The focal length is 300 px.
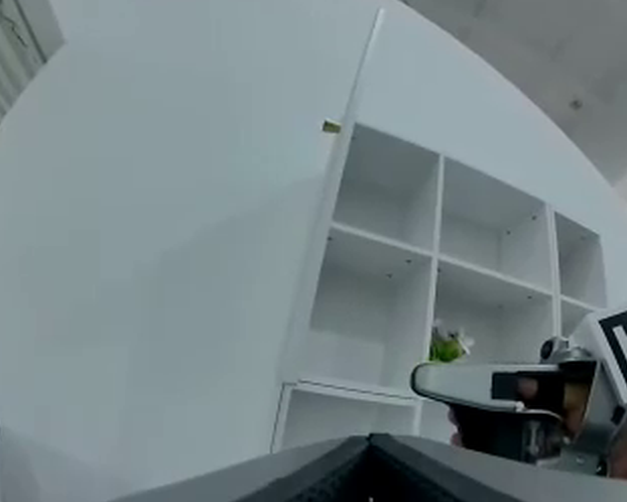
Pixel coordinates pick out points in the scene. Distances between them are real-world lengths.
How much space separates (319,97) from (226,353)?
36.94 inches

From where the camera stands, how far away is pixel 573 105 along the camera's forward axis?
3495mm

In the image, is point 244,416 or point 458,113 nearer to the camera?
point 244,416

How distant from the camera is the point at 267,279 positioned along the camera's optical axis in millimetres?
835

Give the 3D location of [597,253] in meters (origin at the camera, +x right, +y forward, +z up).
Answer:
(0.972, 0.783, 0.013)

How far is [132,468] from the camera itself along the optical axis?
0.610 meters

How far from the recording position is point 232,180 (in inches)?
36.41

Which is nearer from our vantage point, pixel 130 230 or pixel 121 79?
pixel 130 230

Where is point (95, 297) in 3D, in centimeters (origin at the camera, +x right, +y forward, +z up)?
(-59.6, 75.4, -11.5)

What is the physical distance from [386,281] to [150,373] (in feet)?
2.234

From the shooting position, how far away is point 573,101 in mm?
3454

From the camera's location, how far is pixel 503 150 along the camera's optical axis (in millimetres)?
1206

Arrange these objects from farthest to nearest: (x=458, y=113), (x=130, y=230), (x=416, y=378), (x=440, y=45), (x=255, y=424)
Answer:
1. (x=440, y=45)
2. (x=458, y=113)
3. (x=130, y=230)
4. (x=255, y=424)
5. (x=416, y=378)

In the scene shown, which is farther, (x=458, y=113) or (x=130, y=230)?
(x=458, y=113)

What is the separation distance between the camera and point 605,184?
4.313ft

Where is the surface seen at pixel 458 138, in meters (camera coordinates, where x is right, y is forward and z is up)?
(0.606, 1.177, 0.497)

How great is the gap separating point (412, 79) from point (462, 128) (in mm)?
331

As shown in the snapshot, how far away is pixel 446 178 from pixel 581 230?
543 millimetres

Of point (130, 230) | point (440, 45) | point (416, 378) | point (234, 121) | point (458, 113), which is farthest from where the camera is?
point (440, 45)

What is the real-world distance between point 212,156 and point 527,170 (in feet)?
4.348

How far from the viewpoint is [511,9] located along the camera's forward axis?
9.747ft

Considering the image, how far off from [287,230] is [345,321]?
12.26 inches

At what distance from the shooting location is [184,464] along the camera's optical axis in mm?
635
